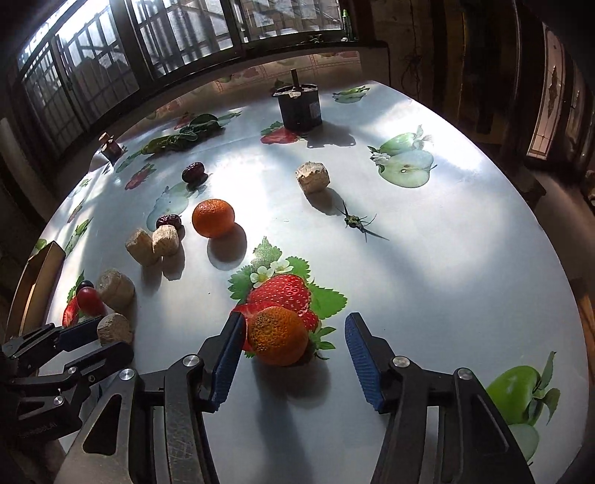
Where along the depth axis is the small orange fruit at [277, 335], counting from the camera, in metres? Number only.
0.103
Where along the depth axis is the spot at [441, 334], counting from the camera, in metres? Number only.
0.107
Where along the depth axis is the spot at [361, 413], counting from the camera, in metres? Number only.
0.094
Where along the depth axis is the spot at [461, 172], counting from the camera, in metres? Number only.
0.147
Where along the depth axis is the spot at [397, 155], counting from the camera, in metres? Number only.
0.206
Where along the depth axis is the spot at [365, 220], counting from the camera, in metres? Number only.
0.167
